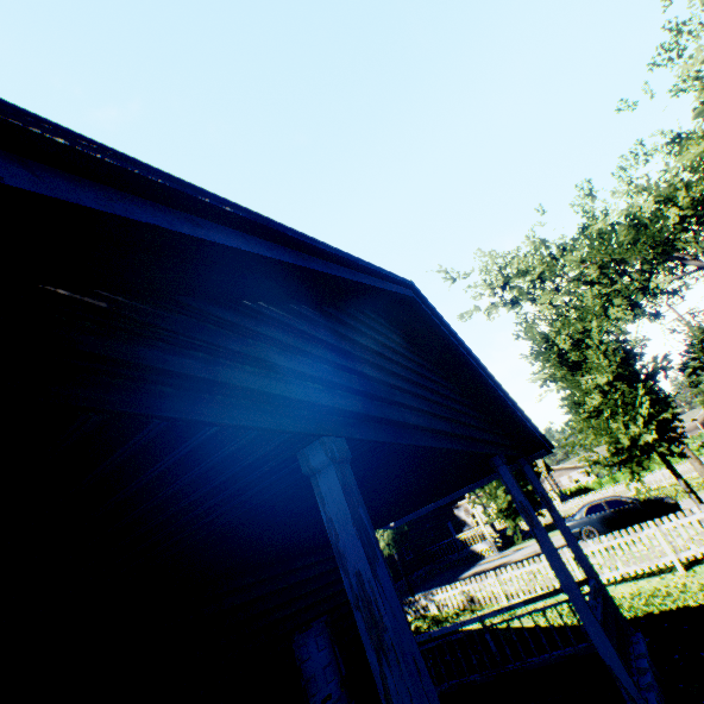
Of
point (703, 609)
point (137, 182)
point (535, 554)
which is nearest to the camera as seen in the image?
point (137, 182)

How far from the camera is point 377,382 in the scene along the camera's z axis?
374cm

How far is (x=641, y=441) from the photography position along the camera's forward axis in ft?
43.2

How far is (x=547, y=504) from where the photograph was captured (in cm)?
804

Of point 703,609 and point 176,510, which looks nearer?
point 176,510

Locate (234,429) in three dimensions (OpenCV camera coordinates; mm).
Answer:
(-562, 374, 1818)

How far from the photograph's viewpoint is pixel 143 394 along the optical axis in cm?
151

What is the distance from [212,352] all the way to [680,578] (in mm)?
15435

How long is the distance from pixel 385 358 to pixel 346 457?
2.09 meters

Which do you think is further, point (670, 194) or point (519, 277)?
point (519, 277)

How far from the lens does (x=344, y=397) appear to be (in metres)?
2.95

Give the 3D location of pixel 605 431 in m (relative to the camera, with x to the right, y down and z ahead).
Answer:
(9.26, 2.89, 14.01)

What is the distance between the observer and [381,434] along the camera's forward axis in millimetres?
3107

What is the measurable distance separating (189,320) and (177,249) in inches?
23.3

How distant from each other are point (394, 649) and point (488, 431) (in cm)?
547

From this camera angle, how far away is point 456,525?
117 ft

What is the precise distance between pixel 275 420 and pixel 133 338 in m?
0.82

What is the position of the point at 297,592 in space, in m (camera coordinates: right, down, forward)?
(-1.12, 4.98, 7.86)

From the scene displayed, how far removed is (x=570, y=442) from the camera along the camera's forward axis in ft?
47.4

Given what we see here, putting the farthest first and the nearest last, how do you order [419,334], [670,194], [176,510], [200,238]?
[670,194], [419,334], [176,510], [200,238]

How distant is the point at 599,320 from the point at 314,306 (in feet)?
51.9

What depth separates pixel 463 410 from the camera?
615 centimetres

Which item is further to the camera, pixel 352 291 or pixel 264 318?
pixel 352 291
